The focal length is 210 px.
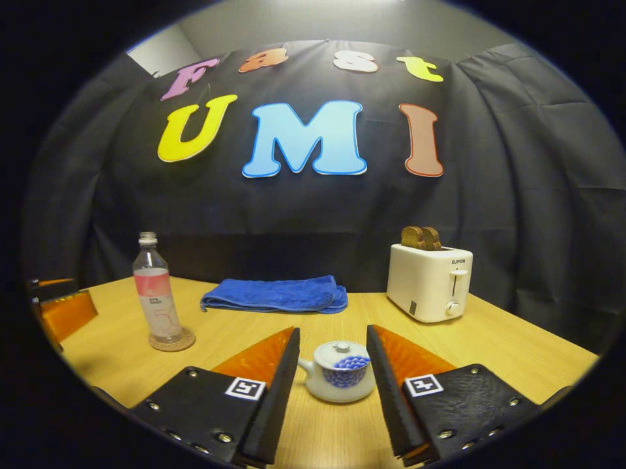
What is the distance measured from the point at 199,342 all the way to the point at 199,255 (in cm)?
38.4

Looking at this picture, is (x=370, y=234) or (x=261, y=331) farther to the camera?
(x=370, y=234)

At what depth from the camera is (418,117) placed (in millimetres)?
537

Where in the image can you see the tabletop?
(498, 352)

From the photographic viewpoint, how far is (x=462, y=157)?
0.539 meters

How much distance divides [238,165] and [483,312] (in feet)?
2.594

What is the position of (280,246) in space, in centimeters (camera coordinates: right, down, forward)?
(-9.1, 3.8, 57.6)

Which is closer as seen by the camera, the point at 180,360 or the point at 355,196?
the point at 180,360

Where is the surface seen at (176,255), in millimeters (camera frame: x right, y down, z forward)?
(-471, 78, 599)

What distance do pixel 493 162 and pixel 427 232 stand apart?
458 mm

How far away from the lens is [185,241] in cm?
58.3

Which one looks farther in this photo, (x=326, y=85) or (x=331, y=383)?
(x=326, y=85)

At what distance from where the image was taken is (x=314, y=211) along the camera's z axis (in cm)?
56.0

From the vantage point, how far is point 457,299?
0.318 m

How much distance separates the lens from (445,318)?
1.054 feet

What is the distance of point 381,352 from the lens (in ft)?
0.310

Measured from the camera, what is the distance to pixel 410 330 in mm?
326

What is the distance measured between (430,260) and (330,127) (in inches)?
19.70

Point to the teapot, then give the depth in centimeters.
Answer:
(338, 372), 15.0 centimeters
